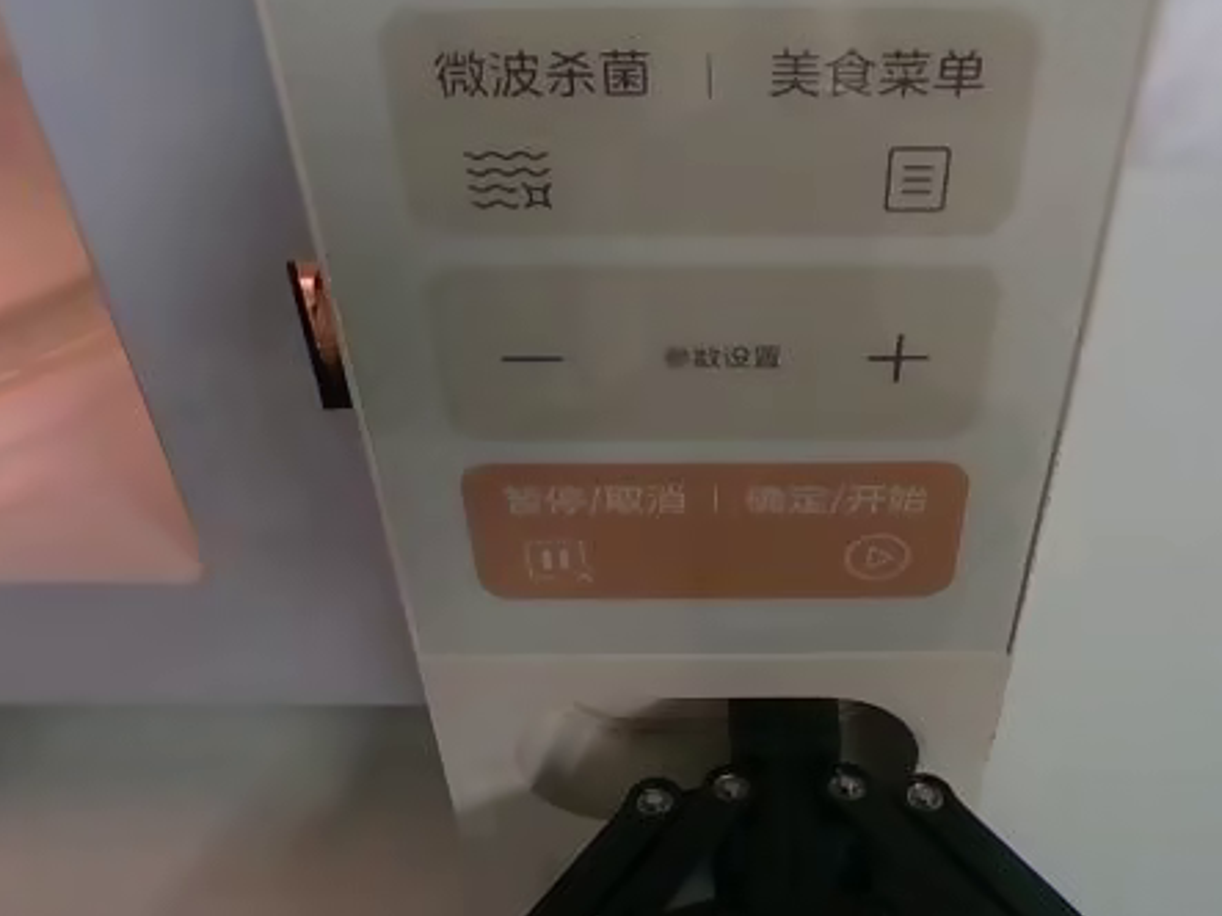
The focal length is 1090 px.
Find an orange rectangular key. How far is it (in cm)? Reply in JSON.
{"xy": [715, 531], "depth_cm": 13.0}
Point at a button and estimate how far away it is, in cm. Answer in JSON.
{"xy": [572, 754], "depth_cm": 15.7}
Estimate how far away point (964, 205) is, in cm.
10.6
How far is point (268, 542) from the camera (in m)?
0.164
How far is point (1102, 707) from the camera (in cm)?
21.3
